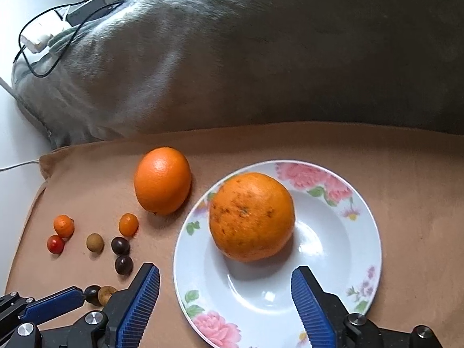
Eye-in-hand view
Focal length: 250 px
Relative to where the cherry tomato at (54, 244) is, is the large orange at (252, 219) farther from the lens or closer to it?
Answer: Closer.
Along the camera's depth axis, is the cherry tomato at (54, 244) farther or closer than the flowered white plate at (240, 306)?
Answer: Farther.
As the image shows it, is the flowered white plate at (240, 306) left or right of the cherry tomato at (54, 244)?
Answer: Right.
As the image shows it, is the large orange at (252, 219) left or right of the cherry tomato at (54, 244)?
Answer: Right.
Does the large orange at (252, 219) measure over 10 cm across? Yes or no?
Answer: No.
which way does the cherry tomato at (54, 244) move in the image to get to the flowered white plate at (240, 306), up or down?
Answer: Down.
